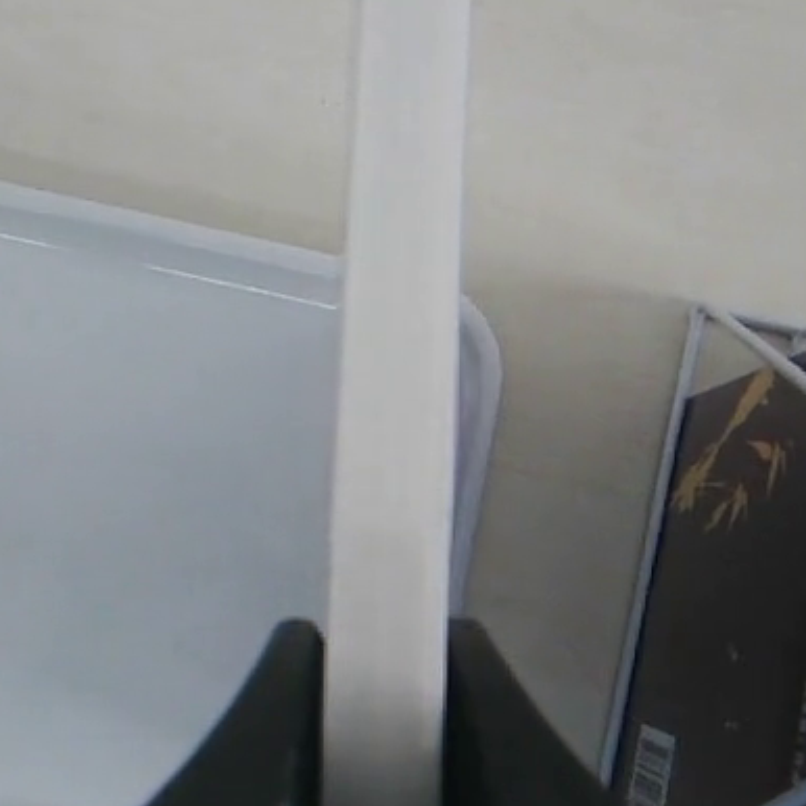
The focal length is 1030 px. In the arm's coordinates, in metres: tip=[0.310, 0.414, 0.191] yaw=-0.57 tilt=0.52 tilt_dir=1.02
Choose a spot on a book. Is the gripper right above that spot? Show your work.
Book: pixel (399, 341)
Going straight down, the gripper lands at: (378, 697)
Gap right in the image ≈ 0.000 m
Gap up in the image ≈ 0.035 m
Image right, in the arm's axes = (cos(yaw), sin(yaw)) = (cos(-0.57), sin(-0.57)) = (0.842, -0.540)
Image up, in the arm's axes = (-sin(yaw), cos(yaw)) = (0.540, 0.842)
Move = gap right × image right + gap up × image up = 0.000 × (0.842, -0.540) + 0.035 × (0.540, 0.842) = (0.019, 0.029) m
New position = tip + move = (0.310, 0.414) + (0.019, 0.029) = (0.329, 0.443) m
Length of the move = √(0.019² + 0.029²) = 0.035 m
Lined up (within 0.02 m)? 0.035 ≥ 0.02, so no
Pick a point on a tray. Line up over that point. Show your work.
Tray: pixel (11, 510)
Going straight down, the gripper lands at: (378, 697)
Gap right in the image ≈ -0.109 m
Gap up in the image ≈ 0.035 m
Image right, in the arm's axes = (cos(yaw), sin(yaw)) = (cos(-0.57), sin(-0.57)) = (0.842, -0.540)
Image up, in the arm's axes = (-sin(yaw), cos(yaw)) = (0.540, 0.842)
Move = gap right × image right + gap up × image up = -0.109 × (0.842, -0.540) + 0.035 × (0.540, 0.842) = (-0.073, 0.088) m
New position = tip + move = (0.310, 0.414) + (-0.073, 0.088) = (0.237, 0.502) m
Length of the move = √((-0.073)² + 0.088²) = 0.114 m
Lined up before the move (within 0.02 m)? 0.114 ≥ 0.02, so no
